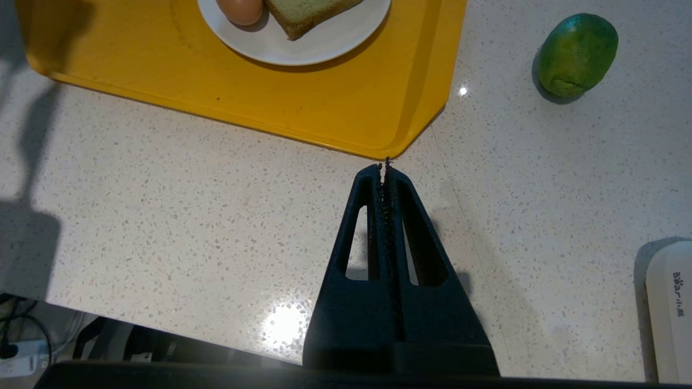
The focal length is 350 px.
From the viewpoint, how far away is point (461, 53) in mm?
360

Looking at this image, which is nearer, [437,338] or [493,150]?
[437,338]

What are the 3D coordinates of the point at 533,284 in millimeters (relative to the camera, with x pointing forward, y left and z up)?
(309, -169, -79)

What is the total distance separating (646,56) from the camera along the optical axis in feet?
1.19

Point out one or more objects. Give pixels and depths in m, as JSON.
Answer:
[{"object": "white appliance", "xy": [670, 313], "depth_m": 0.266}]

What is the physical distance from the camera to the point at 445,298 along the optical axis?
0.270ft

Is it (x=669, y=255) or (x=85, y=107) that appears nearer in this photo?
(x=669, y=255)

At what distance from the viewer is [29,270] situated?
0.30 meters

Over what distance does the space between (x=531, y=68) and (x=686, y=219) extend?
0.671 ft

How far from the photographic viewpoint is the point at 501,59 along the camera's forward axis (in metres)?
0.36

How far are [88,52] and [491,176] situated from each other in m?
0.41

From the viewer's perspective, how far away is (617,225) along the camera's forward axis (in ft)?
1.06

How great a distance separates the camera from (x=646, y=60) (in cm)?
36.3

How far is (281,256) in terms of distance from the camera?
0.31 metres

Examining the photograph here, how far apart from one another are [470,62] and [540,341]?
27.2 cm

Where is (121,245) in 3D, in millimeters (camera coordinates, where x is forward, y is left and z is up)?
(307, 195, -43)

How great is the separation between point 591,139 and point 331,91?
262mm

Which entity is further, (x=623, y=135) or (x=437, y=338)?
(x=623, y=135)
